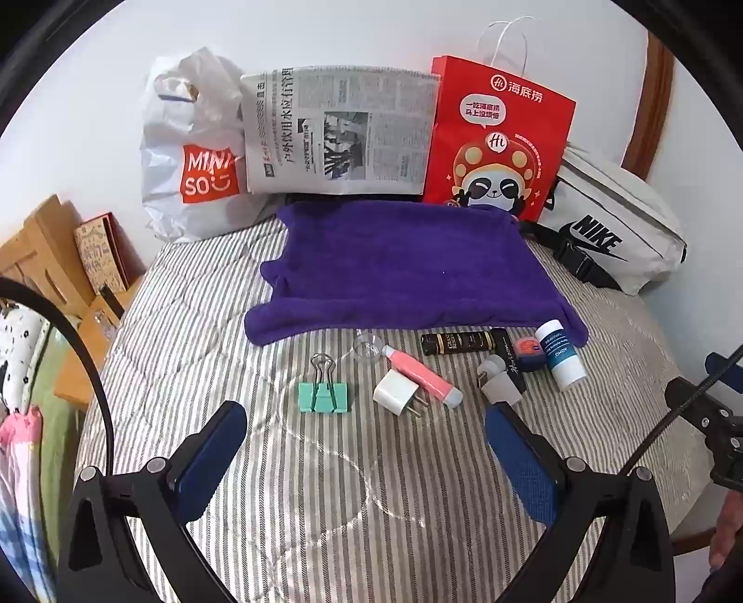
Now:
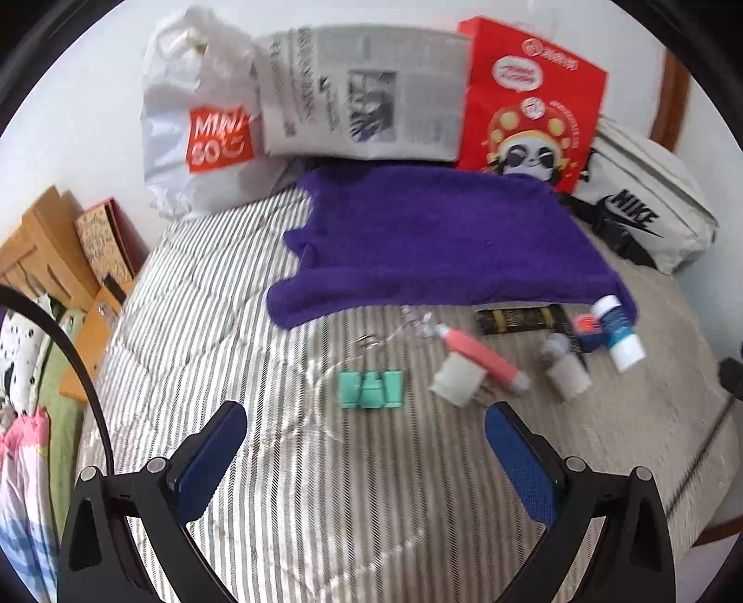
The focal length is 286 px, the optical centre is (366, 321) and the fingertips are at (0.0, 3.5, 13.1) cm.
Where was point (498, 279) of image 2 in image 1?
[452, 305]
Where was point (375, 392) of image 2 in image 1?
[327, 400]
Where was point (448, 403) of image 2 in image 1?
[387, 411]
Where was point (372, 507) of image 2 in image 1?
[320, 492]
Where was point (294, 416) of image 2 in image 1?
[262, 417]
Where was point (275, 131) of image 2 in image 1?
[257, 172]
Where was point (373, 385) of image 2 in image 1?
[325, 394]
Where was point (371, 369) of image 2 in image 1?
[324, 381]
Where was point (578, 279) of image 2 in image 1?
[528, 304]
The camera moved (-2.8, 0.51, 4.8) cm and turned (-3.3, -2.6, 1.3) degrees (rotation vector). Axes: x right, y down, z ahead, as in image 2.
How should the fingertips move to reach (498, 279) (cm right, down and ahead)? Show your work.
Same point in image 1: (452, 305)
Lens distortion: too large to triangulate
Depth by eye ≈ 22.2 cm
Right of the camera ≈ 11.3 cm
Down from the camera ≈ -3.6 cm
Offset = (right, down, depth) − fingertips = (11.3, -3.6, 22.2) − (0.0, 3.5, 13.1) = (11.3, -7.1, 9.1) cm
Between the fingers? no
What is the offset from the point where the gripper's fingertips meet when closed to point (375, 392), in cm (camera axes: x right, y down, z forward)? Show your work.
Same point in image 1: (327, 400)
Lens distortion: too large to triangulate
Depth by eye ≈ 19.2 cm
Right of the camera ≈ 0.7 cm
Down from the camera ≈ 4.9 cm
Offset = (right, down, depth) − fingertips = (0.7, 4.9, 19.2) − (0.0, 3.5, 13.1) = (0.7, 1.4, 6.1) cm
Between the fingers? no
